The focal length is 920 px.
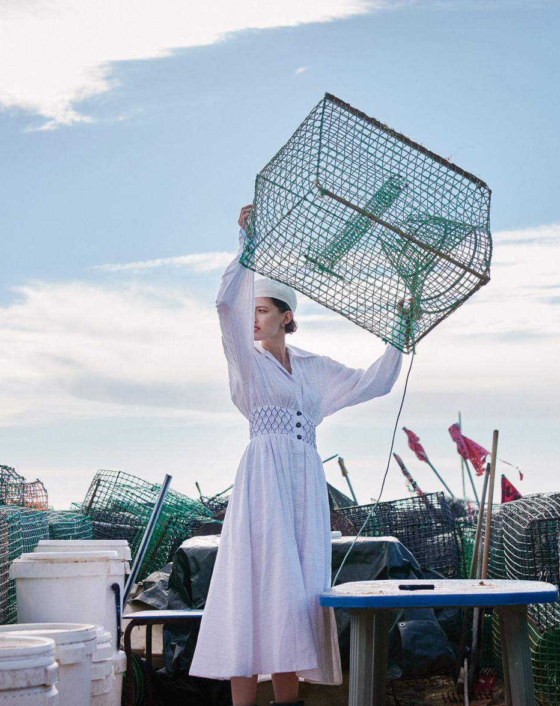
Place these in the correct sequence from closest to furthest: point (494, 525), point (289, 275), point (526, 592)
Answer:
1. point (526, 592)
2. point (289, 275)
3. point (494, 525)

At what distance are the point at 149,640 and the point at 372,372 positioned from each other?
2.17 m

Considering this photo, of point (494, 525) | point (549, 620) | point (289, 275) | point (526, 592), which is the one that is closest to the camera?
point (526, 592)

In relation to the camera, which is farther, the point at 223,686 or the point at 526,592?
the point at 223,686

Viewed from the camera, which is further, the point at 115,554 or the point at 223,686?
the point at 223,686

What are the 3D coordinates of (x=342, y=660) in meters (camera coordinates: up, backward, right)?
(-1.94, -5.75, 0.39)

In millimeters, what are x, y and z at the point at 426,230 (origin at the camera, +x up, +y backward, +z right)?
(500, -3778, 600)

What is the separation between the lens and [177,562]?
602 cm

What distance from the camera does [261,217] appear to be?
3.96 m

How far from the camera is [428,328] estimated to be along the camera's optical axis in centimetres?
407

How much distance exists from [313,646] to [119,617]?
1.52 meters

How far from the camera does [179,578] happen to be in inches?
235

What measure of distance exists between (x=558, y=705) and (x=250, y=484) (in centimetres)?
223

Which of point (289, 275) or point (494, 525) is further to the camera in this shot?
point (494, 525)

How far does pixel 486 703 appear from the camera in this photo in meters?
5.84

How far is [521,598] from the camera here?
332 cm

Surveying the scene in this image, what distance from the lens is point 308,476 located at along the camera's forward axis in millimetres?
4058

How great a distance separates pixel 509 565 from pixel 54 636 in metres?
3.41

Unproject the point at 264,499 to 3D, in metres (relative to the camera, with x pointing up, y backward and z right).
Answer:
(-0.63, -3.95, -0.07)

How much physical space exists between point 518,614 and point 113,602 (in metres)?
2.19

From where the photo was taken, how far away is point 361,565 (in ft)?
19.5

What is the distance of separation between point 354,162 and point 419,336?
856mm

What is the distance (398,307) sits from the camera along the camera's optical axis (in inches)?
161
